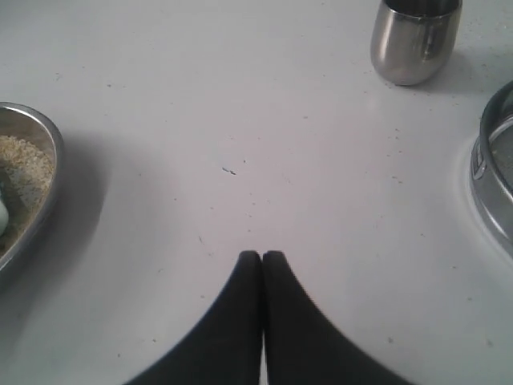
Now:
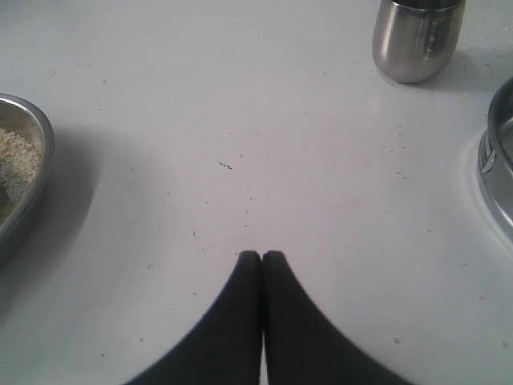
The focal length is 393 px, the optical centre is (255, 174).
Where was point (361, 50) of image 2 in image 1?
[360, 51]
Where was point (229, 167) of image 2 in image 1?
[232, 172]
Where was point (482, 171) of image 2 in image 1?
[473, 177]
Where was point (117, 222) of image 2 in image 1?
[127, 228]
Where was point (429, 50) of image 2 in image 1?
[426, 52]
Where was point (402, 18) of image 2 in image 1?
[400, 24]
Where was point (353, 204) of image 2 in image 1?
[350, 209]
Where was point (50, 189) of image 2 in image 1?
[62, 195]
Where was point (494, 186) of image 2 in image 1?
[484, 193]
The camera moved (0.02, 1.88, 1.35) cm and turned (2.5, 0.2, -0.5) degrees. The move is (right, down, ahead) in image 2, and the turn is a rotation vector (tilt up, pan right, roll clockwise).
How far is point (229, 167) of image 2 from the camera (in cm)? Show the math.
Match in image 1: (232, 172)
Lens distortion: small
Without the rotation = (232, 172) rotated by (-2.5, -0.2, 0.5) degrees = (231, 189)
Shift in y = 189 - 167 = 22 px
Pixels from centre = 189 - 174 = 15 px
Depth = (focal length * move down - pixels from centre * move ahead) / shift = (393 * 1.88 - 15 * 1.35) / 22 = (738.84 - 20.25) / 22 = 718.59 / 22 = 32.7 cm
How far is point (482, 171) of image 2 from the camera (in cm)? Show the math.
Match in image 1: (473, 177)
Lens distortion: small
Without the rotation = (473, 177) rotated by (-2.5, -0.2, 0.5) degrees = (471, 196)
Shift in y = 196 - 171 = 25 px
Pixels from centre = 196 - 174 = 22 px
Depth = (focal length * move down - pixels from centre * move ahead) / shift = (393 * 1.88 - 22 * 1.35) / 25 = (738.84 - 29.7) / 25 = 709.14 / 25 = 28.4 cm
